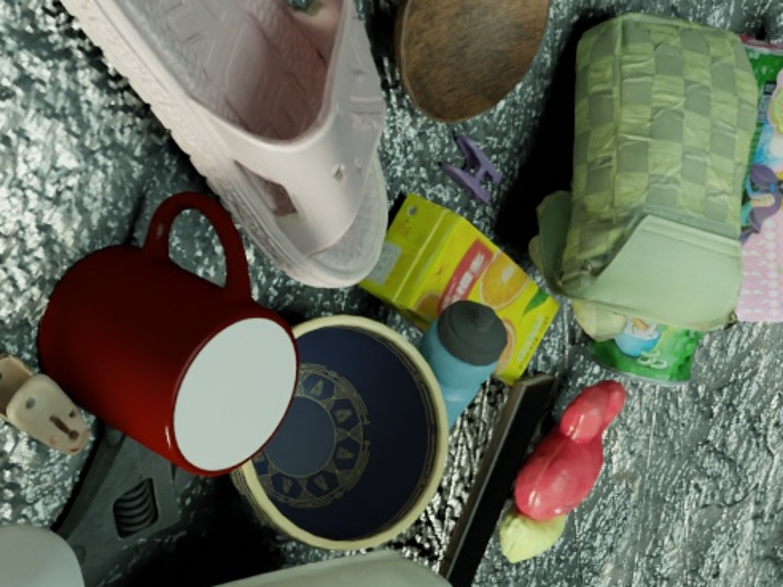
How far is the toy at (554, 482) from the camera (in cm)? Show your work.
Endpoints: (620, 383), (504, 557)
Actual span ≈ 13.6 cm
Span in pixels = sqrt((620 - 504)^2 + (557 - 383)^2) = 209 px
Focal length ≈ 1460 px
Depth = focal length * actual span / span in pixels = 1460 * 13.6 / 209 = 95.0 cm
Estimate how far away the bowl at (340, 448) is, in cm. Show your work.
Endpoints: (389, 328), (300, 542)
Actual span ≈ 11.5 cm
Span in pixels = sqrt((389 - 300)^2 + (542 - 328)^2) = 232 px
Depth = focal length * actual span / span in pixels = 1460 * 11.5 / 232 = 72.4 cm
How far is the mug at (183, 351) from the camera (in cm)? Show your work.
Endpoints: (90, 252), (240, 466)
Actual span ≈ 10.9 cm
Span in pixels = sqrt((240 - 90)^2 + (466 - 252)^2) = 261 px
Depth = focal length * actual span / span in pixels = 1460 * 10.9 / 261 = 61.0 cm
